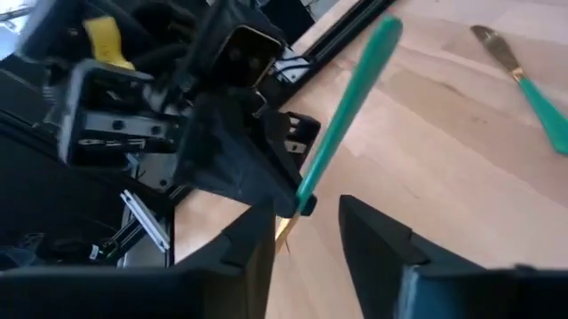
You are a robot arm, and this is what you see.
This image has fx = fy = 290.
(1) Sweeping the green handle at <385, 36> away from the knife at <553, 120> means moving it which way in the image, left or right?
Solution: left
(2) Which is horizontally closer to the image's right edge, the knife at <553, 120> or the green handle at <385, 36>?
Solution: the knife
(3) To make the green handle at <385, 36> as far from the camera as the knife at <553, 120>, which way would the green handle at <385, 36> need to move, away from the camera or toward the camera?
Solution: away from the camera
